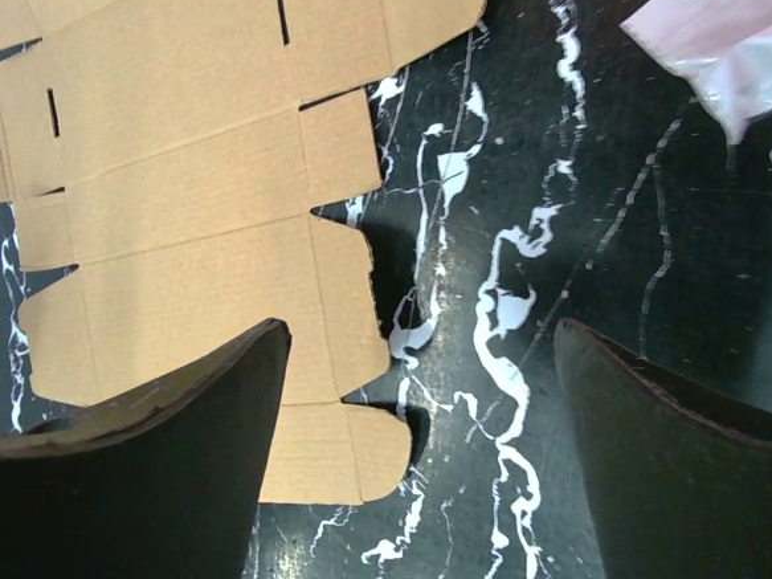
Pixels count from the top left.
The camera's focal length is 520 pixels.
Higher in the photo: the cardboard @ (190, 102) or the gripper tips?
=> the cardboard @ (190, 102)
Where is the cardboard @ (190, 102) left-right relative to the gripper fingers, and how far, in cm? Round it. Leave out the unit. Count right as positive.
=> -12
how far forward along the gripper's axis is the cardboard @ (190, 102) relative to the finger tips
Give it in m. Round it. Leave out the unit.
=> 0.16
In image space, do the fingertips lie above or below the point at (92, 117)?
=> below
